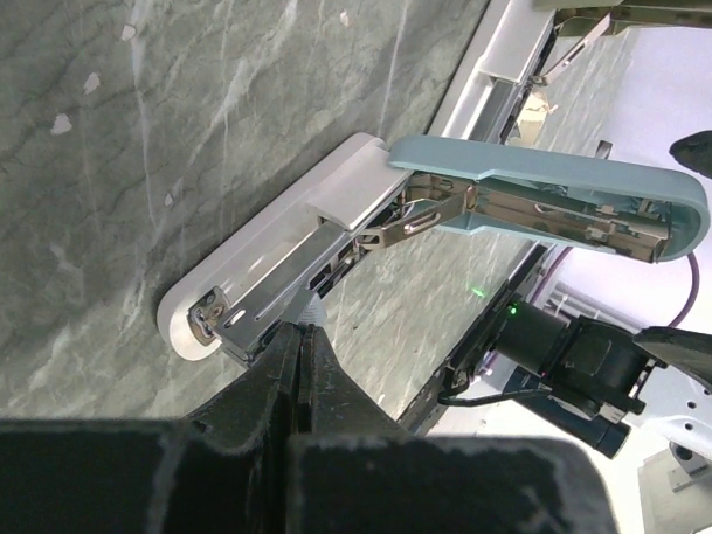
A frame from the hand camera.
Checking point column 302, row 83 against point column 71, row 180, the farther from the camera turns out to be point column 302, row 83.
The depth at the light blue lid seen at column 557, row 196 is 0.165 m.
Comparing point column 198, row 262 with point column 236, row 434, the object at greater depth is point column 198, row 262.
The camera is separated from point column 126, row 210 by 0.124 m.
In the depth comparison of point column 398, row 300 and point column 319, row 274, the closer one is point column 319, row 274.
Measured in 3D, the distance from point column 236, row 434 to the light blue lid seen at column 557, row 196 is 0.133 m.
